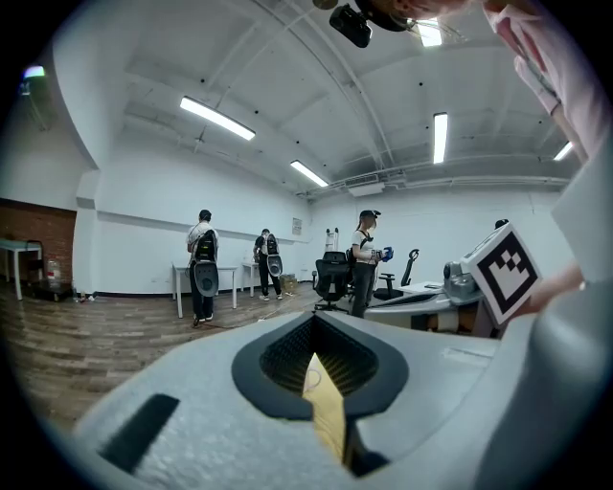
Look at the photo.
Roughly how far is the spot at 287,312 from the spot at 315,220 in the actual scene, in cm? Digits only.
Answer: 339
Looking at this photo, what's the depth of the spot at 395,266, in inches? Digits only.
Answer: 135
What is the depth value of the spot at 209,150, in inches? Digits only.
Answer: 96
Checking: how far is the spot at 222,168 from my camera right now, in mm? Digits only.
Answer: 2831
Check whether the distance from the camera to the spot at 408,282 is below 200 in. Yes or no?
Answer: yes
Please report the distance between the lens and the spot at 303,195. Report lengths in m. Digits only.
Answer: 4.69
